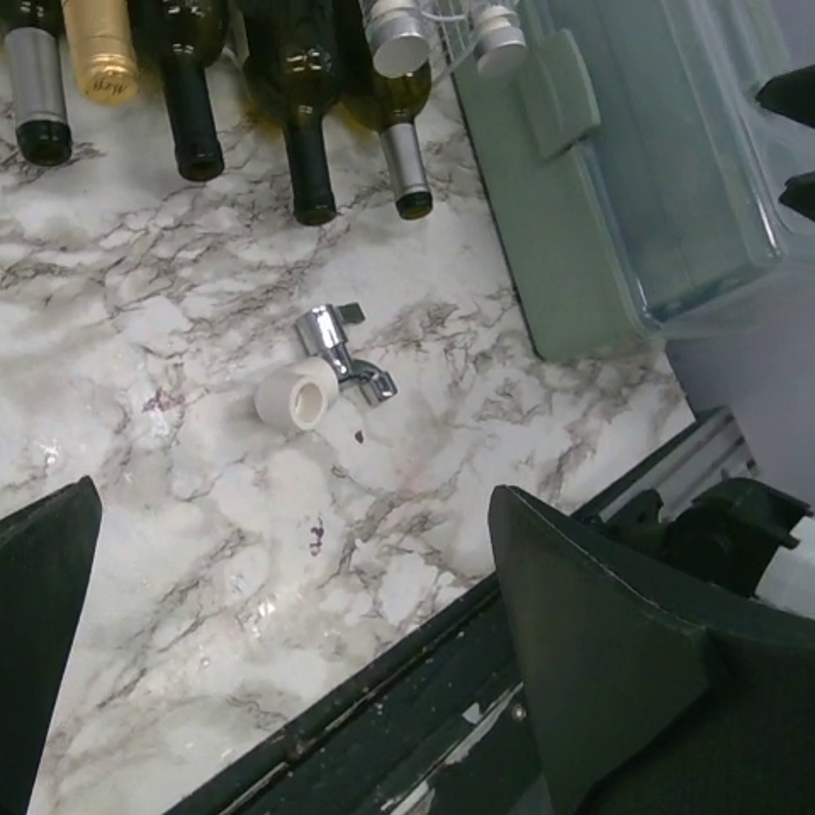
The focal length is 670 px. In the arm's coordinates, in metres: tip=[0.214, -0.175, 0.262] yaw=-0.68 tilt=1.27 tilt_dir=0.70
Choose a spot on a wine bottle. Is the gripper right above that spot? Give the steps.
Wine bottle: pixel (179, 34)
Spot straight below the gripper: (62, 587)
Offset right in the image ~ 0.014 m
Offset up in the image ~ 0.332 m
Image right, in the arm's axes = (cos(yaw), sin(yaw)) = (cos(-0.68), sin(-0.68)) = (0.778, -0.629)
Image up, in the arm's axes = (-sin(yaw), cos(yaw)) = (0.629, 0.778)
Move = offset right * image right + offset up * image up = 0.014 * (0.778, -0.629) + 0.332 * (0.629, 0.778) = (0.220, 0.249) m
Goal = tip + move = (0.214, -0.175) + (0.220, 0.249) = (0.434, 0.074) m
Distance to move = sqrt(0.220**2 + 0.249**2) = 0.332 m
Lined up (within 0.02 m)? 0.332 >= 0.02, so no
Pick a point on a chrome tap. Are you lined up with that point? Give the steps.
Chrome tap: pixel (323, 335)
Spot straight below the gripper: (62, 587)
Offset right in the image ~ 0.146 m
Offset up in the image ~ 0.174 m
Image right, in the arm's axes = (cos(yaw), sin(yaw)) = (cos(-0.68), sin(-0.68)) = (0.778, -0.629)
Image up, in the arm's axes = (-sin(yaw), cos(yaw)) = (0.629, 0.778)
Move = offset right * image right + offset up * image up = 0.146 * (0.778, -0.629) + 0.174 * (0.629, 0.778) = (0.223, 0.044) m
Goal = tip + move = (0.214, -0.175) + (0.223, 0.044) = (0.437, -0.131) m
Distance to move = sqrt(0.223**2 + 0.044**2) = 0.227 m
Lined up (within 0.02 m)? 0.227 >= 0.02, so no
